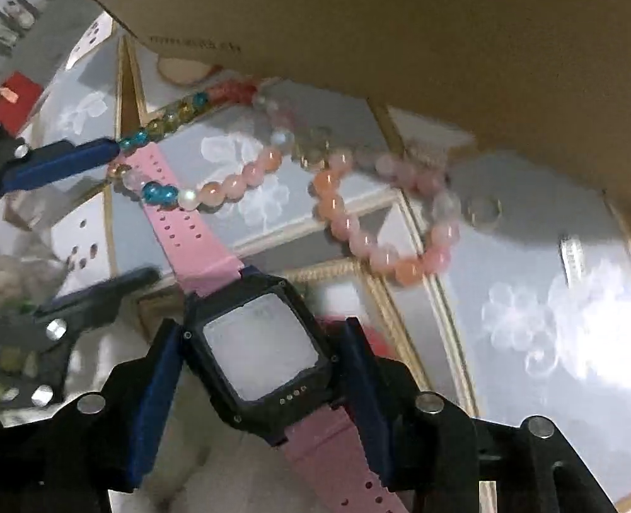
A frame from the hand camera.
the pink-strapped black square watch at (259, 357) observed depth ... 116 millimeters
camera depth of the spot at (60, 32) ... 1251 millimeters
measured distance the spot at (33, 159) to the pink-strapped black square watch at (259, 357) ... 129 millimeters
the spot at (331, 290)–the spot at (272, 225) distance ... 36 millimeters
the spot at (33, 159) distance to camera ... 132 millimeters
